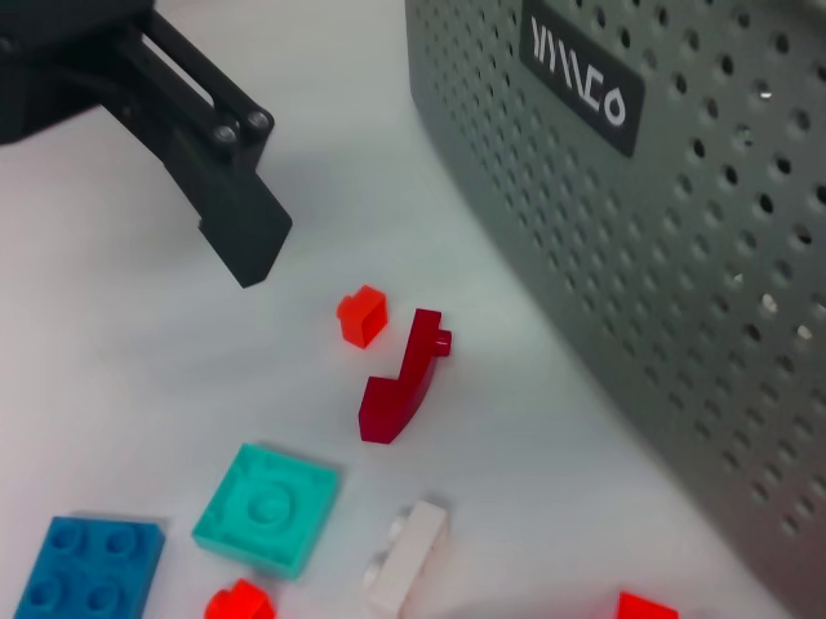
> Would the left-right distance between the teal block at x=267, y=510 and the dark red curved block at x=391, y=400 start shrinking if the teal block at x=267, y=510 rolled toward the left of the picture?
no
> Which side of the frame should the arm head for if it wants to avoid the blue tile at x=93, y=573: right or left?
right
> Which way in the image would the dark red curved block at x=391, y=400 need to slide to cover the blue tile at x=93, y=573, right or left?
left
